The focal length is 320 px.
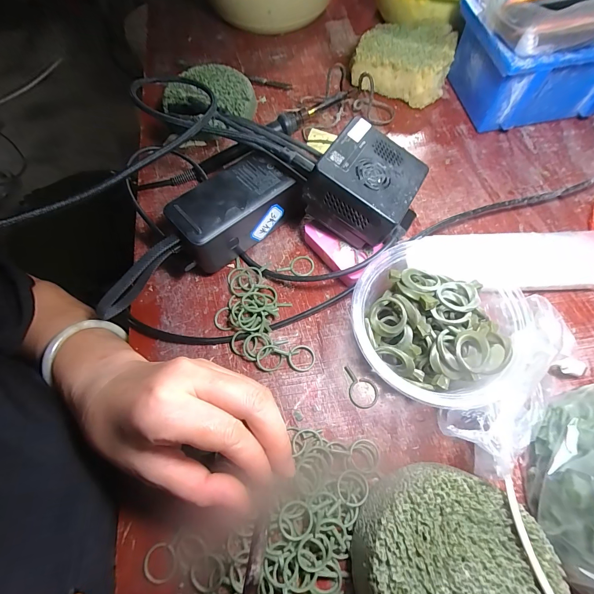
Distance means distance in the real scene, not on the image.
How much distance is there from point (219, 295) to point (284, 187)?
0.111 metres

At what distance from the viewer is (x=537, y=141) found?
13.93 inches

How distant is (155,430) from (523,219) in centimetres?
35.9

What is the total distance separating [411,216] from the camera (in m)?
0.273

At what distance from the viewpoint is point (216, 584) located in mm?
206

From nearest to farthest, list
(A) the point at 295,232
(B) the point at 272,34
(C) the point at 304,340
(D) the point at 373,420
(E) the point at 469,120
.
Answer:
(D) the point at 373,420, (C) the point at 304,340, (A) the point at 295,232, (E) the point at 469,120, (B) the point at 272,34

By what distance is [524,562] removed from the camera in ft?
0.558

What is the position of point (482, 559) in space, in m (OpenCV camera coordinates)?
(0.098, 0.139, 0.169)

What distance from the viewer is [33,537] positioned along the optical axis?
16.7cm

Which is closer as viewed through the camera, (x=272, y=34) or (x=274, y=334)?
(x=274, y=334)

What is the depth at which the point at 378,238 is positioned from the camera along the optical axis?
0.256 meters

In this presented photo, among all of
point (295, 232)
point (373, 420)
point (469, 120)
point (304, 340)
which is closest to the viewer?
point (373, 420)

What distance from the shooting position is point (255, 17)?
417mm

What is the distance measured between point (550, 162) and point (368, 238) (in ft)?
0.801

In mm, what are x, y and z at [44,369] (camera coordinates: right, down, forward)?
(-191, 55, 242)

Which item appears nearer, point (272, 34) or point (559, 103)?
point (559, 103)

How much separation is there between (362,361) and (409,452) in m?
0.073

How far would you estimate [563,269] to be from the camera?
0.273 meters

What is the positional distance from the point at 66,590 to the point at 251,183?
28.9 centimetres

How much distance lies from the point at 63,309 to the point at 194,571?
0.237 meters

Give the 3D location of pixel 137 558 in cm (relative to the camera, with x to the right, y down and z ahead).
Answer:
(-10.8, 17.7, 21.6)

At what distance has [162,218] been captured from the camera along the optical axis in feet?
1.089

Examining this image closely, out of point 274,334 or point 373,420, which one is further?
point 274,334
